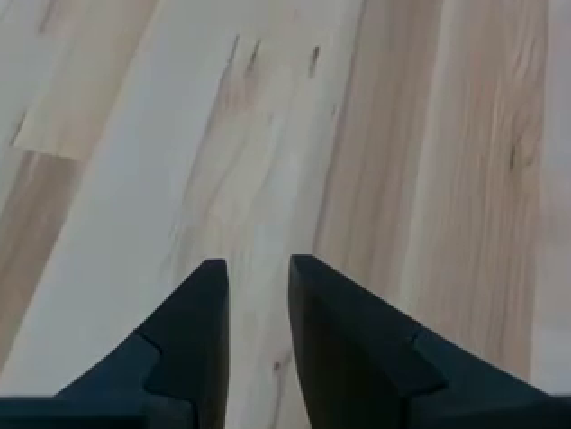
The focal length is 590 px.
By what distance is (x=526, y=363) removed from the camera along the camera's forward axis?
0.205 m

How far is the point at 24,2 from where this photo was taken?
0.917 ft

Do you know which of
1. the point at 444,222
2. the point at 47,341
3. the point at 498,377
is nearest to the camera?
the point at 498,377

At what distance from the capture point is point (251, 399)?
0.651ft

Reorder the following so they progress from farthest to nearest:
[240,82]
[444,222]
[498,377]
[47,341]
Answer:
[240,82], [444,222], [47,341], [498,377]

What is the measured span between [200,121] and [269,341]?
0.098m

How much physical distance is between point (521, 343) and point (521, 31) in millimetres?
137

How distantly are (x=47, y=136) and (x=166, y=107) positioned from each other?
54 mm

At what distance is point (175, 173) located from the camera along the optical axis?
0.236m

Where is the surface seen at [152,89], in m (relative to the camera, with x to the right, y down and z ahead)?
(-0.060, -0.056, 0.254)

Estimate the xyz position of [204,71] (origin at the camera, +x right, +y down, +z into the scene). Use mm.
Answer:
(-37, -65, 259)

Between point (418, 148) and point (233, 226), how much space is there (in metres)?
0.080

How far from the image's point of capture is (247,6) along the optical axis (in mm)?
276

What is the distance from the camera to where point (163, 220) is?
0.227 metres

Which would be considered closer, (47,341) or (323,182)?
(47,341)

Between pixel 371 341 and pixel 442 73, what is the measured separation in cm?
20.5

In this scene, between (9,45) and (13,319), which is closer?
(13,319)

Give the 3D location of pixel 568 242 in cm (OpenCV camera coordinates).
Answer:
(9.9, 0.9, 22.3)

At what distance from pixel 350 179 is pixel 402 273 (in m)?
0.042

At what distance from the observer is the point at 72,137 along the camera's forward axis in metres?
0.243

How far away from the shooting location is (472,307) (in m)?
0.213

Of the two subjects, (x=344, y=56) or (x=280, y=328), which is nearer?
(x=280, y=328)

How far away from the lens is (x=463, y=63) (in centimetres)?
25.9
